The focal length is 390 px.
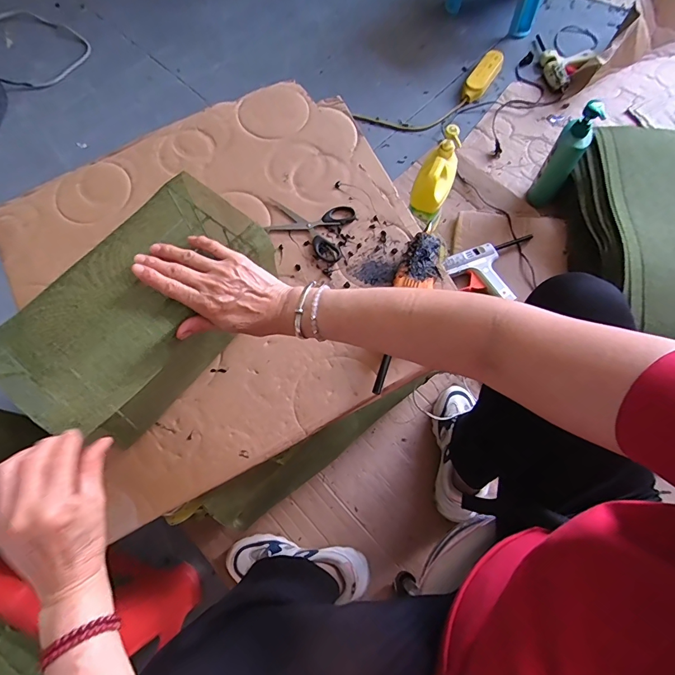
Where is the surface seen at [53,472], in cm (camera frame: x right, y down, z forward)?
(-23.4, 11.2, 32.6)

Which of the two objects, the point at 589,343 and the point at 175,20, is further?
the point at 175,20

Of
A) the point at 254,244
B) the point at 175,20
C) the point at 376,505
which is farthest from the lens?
the point at 175,20

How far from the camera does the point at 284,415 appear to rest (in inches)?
20.26

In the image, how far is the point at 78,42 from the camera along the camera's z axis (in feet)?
4.104

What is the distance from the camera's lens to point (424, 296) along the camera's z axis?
356 millimetres

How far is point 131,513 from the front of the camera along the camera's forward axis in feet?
1.556

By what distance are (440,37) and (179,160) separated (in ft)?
3.523

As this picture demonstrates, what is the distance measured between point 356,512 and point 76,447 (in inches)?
22.03

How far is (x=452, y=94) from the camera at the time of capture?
114.9 cm

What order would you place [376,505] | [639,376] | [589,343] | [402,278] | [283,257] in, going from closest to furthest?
1. [639,376]
2. [589,343]
3. [402,278]
4. [283,257]
5. [376,505]

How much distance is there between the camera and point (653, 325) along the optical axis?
76.2cm

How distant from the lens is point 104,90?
1197 mm

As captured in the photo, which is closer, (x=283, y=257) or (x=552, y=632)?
(x=552, y=632)

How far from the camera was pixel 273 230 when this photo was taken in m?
0.610

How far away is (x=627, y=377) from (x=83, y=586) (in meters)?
0.437

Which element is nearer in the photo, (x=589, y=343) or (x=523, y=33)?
(x=589, y=343)

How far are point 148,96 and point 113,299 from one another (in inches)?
41.52

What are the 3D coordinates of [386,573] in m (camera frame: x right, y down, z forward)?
(0.093, 0.447, 0.731)

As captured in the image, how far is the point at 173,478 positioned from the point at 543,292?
1.713ft

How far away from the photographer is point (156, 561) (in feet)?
2.504

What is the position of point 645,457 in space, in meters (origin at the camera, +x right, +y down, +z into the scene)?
(0.192, 0.075, 0.241)

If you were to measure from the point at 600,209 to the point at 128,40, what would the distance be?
142.2 cm
